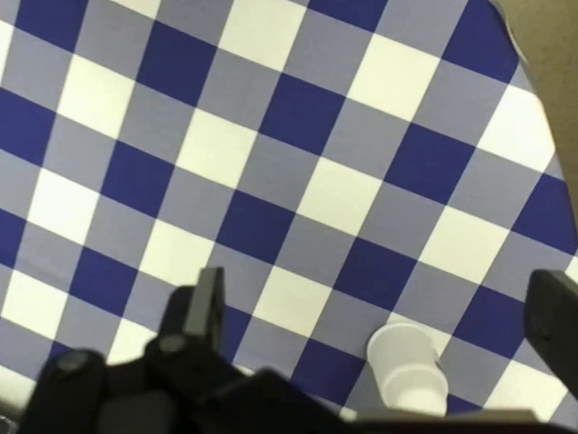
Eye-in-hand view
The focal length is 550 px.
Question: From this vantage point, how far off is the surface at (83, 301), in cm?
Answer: 40.1 centimeters

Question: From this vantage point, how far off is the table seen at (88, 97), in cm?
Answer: 36.5 centimeters

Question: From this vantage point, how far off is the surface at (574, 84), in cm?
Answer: 103.6 centimeters

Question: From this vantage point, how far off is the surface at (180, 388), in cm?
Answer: 10.2 centimeters

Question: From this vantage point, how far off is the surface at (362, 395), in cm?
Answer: 39.7 centimeters

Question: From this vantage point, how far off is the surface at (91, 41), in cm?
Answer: 35.5 centimeters

